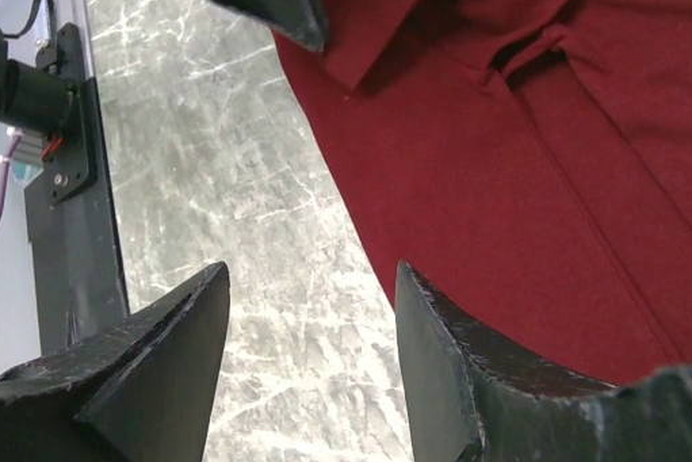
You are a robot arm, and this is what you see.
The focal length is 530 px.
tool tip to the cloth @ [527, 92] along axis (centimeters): 16
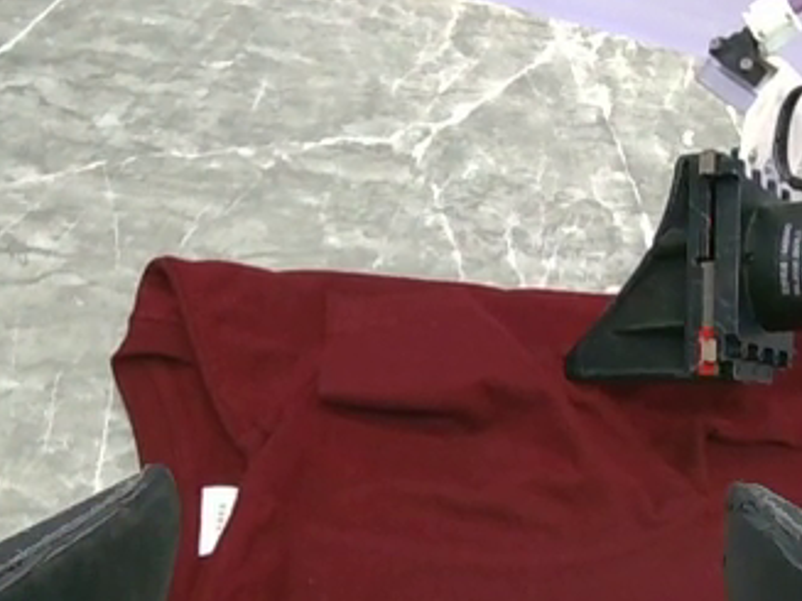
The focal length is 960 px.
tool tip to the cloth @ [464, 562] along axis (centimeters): 13
